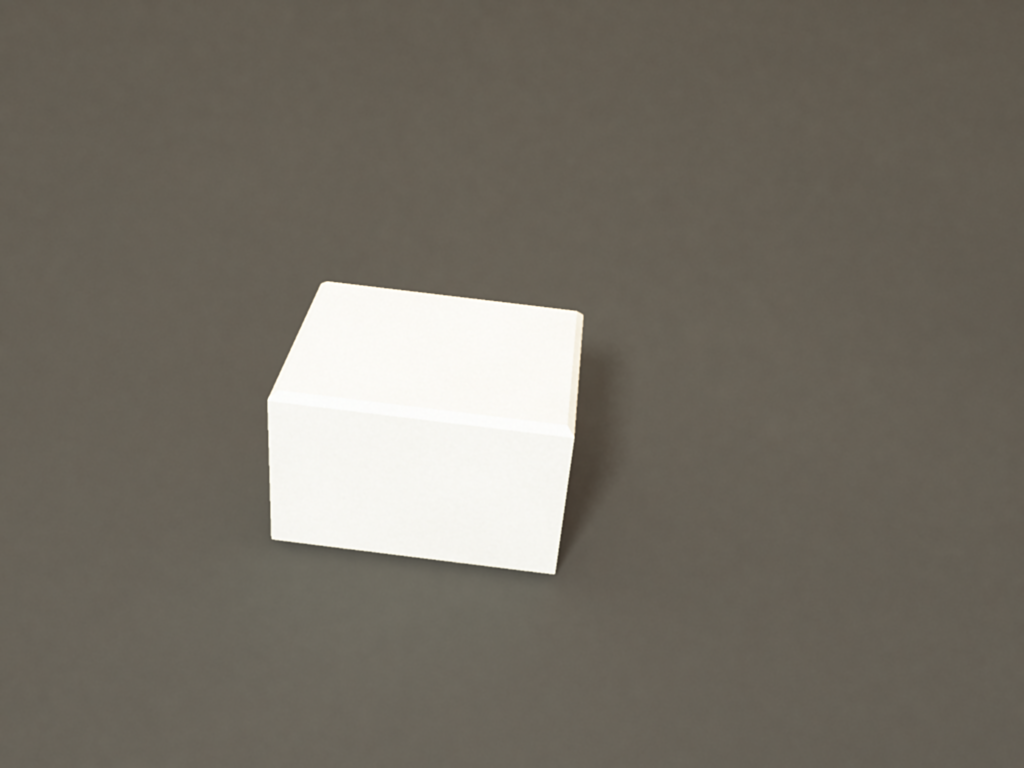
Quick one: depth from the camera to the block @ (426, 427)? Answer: around 7.1 in
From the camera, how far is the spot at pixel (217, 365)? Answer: around 9.4 in
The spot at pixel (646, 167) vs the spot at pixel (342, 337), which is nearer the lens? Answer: the spot at pixel (342, 337)
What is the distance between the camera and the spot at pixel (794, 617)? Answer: around 7.6 in
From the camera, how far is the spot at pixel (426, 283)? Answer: around 10.8 in
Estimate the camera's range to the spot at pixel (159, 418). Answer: around 8.7 in
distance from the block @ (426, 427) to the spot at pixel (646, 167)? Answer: around 7.1 in
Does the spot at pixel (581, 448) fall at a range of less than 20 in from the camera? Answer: yes
